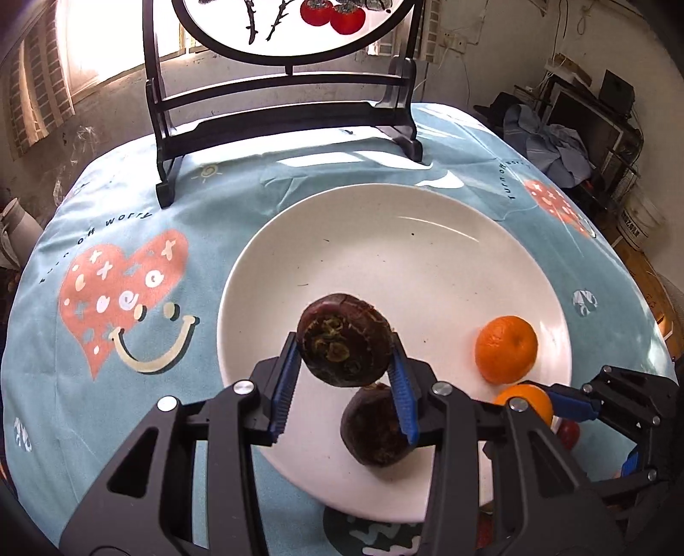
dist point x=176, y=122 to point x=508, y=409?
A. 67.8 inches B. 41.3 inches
B. 41.3 inches
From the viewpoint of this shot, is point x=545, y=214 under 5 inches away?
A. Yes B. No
B. No
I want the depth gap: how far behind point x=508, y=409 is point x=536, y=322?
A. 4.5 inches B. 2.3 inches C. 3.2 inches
A. 4.5 inches
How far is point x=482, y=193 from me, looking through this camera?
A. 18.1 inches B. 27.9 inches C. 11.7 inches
C. 11.7 inches
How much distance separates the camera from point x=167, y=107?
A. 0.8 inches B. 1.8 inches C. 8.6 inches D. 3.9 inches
C. 8.6 inches
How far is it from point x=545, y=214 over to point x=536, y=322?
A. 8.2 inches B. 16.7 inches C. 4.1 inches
A. 8.2 inches
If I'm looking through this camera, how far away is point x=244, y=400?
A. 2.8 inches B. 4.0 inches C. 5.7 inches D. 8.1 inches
A. 2.8 inches
